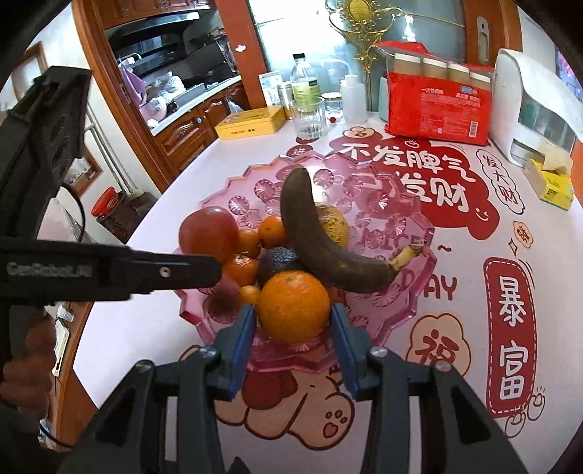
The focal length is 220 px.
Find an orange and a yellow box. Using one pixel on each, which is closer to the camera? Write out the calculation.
Orange: at (292, 308), depth ≈ 10.9 cm
Yellow box: at (266, 120), depth ≈ 49.6 cm
Comparison: 10.9 < 49.6
Closer: orange
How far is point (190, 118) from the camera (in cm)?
121.7
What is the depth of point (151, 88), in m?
1.077
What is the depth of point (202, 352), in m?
0.073
